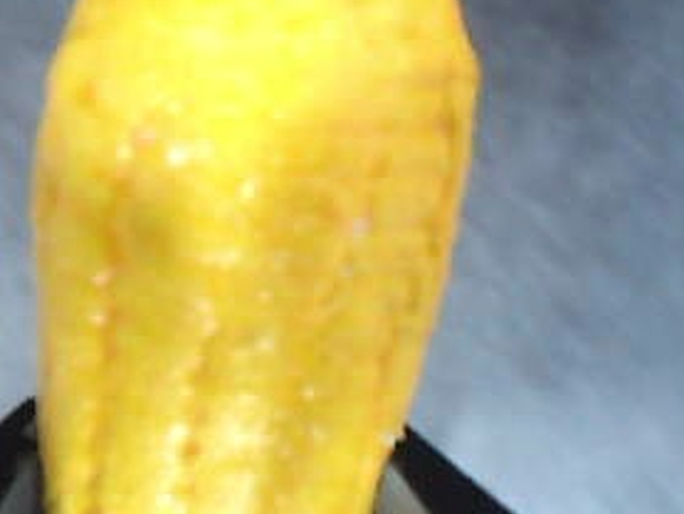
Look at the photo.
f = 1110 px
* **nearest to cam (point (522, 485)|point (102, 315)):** point (102, 315)
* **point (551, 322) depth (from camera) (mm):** 143
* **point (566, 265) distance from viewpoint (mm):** 141
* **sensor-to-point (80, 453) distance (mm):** 103
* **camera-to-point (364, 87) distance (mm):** 93
